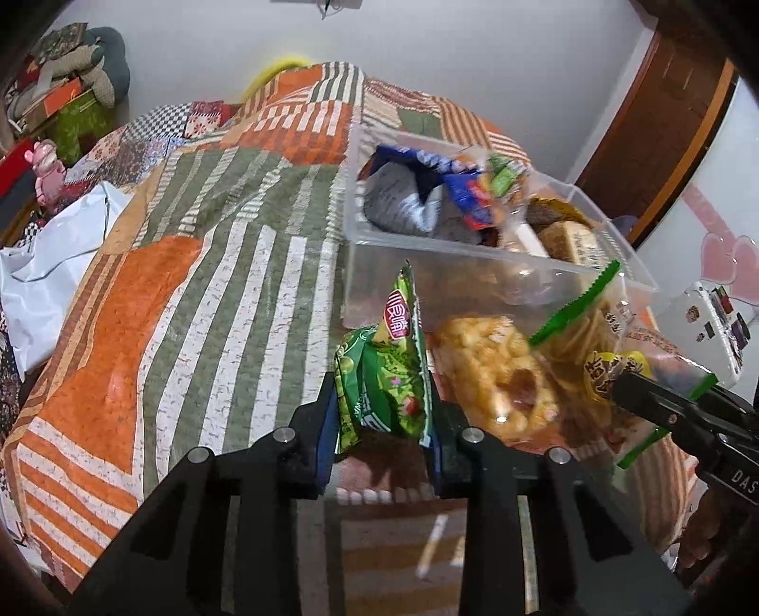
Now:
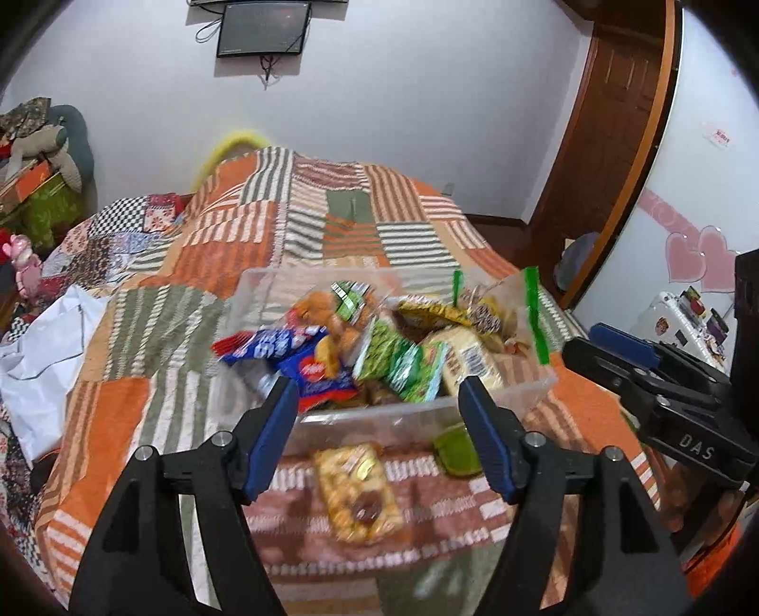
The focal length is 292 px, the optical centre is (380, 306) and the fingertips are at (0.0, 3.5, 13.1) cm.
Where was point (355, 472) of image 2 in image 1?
[506, 345]
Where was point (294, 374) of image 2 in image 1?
[462, 190]
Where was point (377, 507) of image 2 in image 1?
[533, 390]
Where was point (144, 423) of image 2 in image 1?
[189, 284]
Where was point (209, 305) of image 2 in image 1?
[290, 167]
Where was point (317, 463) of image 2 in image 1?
[457, 334]
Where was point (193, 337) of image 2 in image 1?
[271, 191]
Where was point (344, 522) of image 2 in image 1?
[500, 408]
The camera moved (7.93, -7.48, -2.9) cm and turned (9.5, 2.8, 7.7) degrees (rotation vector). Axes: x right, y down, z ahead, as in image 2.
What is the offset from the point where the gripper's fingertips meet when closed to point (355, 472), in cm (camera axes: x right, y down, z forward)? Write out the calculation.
Same point in image 1: (506, 345)
Lens distortion: too large to triangulate
Depth by eye: about 17.2 cm
Right of the camera: about -1.7 cm
Down from the camera: about 11.1 cm
From the fingertips = (right, down, depth) - fingertips = (-1.7, 11.1, 17.2) - (0.0, 3.5, 13.1) = (-1.7, 7.6, 4.1) cm
Between the fingers? no
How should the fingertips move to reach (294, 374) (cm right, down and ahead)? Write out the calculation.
Same point in image 1: (462, 190)
Lens distortion: small
Without the rotation = (462, 190) rotated by (-9.5, -2.8, -7.7) degrees = (431, 236)
Shift in y = 236 - 374 = -138 px
Pixels from centre = 236 - 306 = -70 px
Depth = (focal length * move down - pixels from centre * move ahead) / shift = (292 * (-7.48) - (-70) * (-2.9)) / (-138) = (-2184.16 - 203) / (-138) = -2387.16 / (-138) = 17.3 cm
Right of the camera: about -5.4 cm
Down from the camera: about 4.2 cm
From the fingertips = (right, down, depth) - fingertips = (-5.4, 4.2, 17.3) - (0.0, 3.5, 13.1) = (-5.4, 0.7, 4.2) cm
Between the fingers? no
